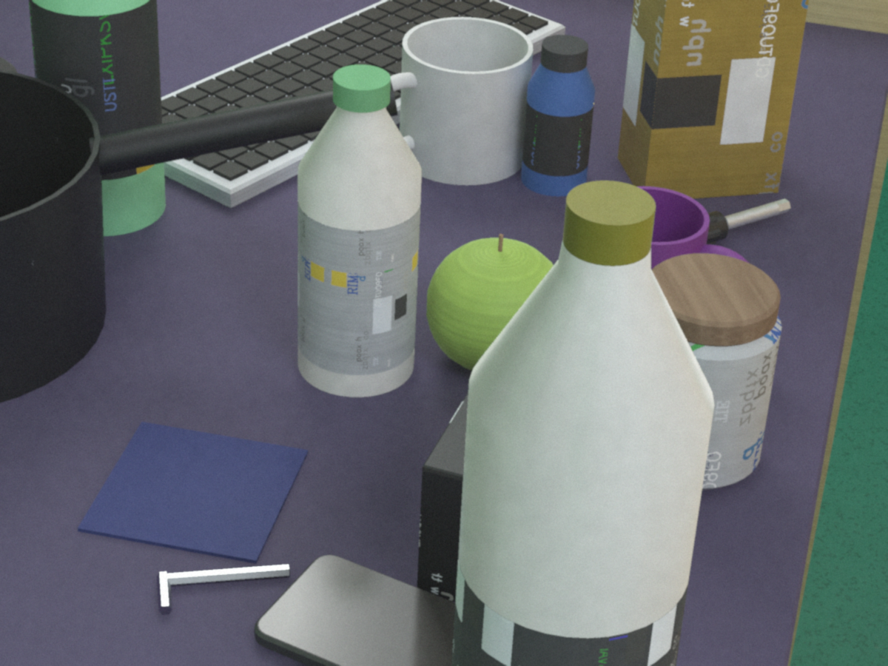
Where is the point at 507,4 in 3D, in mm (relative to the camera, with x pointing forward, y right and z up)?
(1498, 49, 255)

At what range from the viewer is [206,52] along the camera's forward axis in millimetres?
1437

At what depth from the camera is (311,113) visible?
3.546 feet

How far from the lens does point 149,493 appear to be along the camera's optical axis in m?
0.999

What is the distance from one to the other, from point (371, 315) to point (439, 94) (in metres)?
0.252

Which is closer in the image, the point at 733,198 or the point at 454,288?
the point at 454,288

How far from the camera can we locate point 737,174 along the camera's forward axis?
1280 mm

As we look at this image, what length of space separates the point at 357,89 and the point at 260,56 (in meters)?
0.425

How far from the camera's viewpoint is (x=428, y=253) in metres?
1.213

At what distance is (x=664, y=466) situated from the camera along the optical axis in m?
0.663

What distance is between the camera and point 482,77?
1.244 m

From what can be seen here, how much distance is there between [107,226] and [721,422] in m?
0.430

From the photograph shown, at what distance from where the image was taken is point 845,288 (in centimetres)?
119.9

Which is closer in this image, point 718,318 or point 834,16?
point 718,318

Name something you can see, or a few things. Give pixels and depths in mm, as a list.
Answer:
- mug (463, 106): 1255 mm
- phone (357, 619): 917 mm

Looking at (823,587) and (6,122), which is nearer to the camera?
(6,122)

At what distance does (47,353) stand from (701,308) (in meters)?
0.363

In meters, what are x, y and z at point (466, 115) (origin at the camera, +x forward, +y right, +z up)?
(1.258, 0.015, 0.142)
